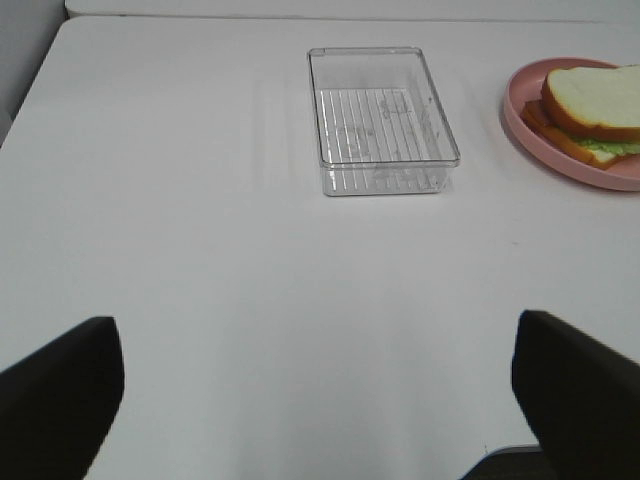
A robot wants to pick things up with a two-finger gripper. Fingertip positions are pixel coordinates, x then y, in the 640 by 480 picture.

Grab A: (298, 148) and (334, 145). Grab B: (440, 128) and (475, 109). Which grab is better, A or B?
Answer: A

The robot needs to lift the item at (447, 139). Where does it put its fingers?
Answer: [[407, 121], [457, 127]]

